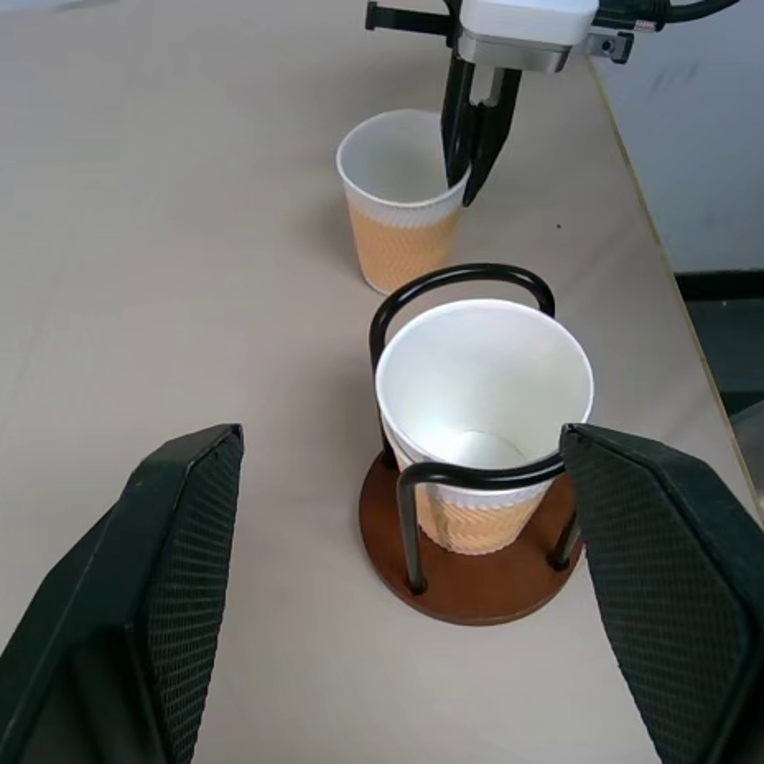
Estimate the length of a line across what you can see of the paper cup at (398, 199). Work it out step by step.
True size: about 5.9 cm
Endpoints: (349, 211), (465, 184)
Size in pixels = sqrt((465 - 349)^2 + (211 - 184)^2) = 119 px
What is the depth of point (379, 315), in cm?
23.9
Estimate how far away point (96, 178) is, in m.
0.491
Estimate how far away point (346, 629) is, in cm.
29.0
